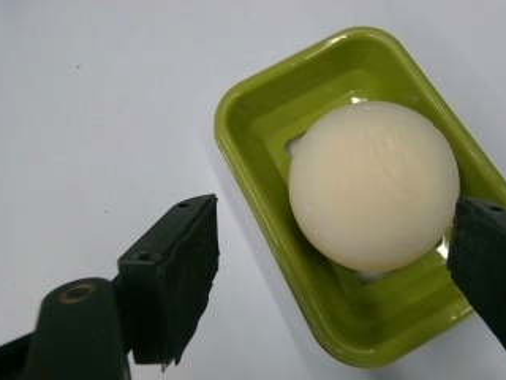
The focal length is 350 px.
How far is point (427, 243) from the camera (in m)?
0.123
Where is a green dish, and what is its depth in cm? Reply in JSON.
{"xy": [373, 319], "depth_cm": 13.9}
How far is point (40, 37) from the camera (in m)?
0.221
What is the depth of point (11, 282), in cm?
17.7
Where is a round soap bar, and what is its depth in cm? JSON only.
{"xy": [373, 171], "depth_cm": 12.5}
